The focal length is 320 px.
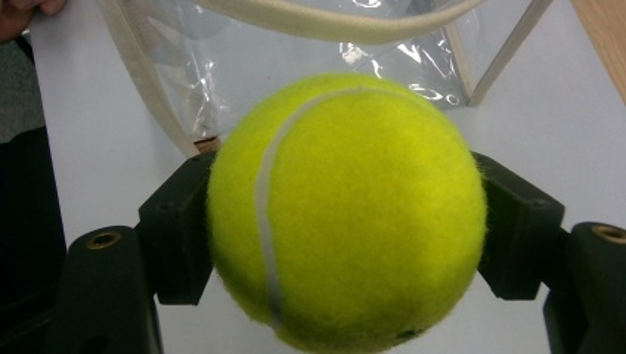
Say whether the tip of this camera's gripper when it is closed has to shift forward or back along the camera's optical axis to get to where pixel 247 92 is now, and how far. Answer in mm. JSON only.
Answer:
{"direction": "forward", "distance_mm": 180}

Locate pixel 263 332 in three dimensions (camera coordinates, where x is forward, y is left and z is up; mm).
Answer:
(261, 40, -127)

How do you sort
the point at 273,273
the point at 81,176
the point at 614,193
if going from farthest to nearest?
the point at 81,176, the point at 614,193, the point at 273,273

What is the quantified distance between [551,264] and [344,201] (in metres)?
0.053

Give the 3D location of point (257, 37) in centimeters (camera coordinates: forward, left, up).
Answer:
(30.2, 5.2, 13.1)

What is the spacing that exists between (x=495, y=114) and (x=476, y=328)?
0.177 m

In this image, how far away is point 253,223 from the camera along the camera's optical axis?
6.5 centimetres

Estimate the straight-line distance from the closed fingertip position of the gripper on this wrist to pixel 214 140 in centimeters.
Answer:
15.0

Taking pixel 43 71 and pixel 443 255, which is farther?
pixel 43 71

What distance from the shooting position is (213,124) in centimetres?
29.0

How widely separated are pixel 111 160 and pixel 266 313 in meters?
0.288

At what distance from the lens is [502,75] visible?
0.279m

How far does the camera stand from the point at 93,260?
63 millimetres

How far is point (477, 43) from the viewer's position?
0.925 feet

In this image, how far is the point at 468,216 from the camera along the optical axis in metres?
0.069

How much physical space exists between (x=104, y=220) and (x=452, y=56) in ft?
1.120

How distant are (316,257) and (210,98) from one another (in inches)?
10.48

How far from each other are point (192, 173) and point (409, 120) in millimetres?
58

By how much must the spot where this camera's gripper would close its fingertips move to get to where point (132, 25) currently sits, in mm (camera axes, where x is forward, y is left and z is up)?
(26, 87, 72)

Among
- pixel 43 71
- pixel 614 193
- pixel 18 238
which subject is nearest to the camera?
pixel 614 193

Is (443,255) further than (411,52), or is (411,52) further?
(411,52)

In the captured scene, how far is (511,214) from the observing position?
0.075 meters

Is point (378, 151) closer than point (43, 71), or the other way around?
point (378, 151)

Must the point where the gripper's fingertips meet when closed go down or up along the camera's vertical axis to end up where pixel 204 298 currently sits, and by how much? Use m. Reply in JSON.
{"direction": "down", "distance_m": 0.096}

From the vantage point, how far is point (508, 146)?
270 mm

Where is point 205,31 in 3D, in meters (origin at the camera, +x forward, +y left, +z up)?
(0.308, 0.103, 0.140)

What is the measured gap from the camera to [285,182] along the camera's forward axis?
6.3 centimetres
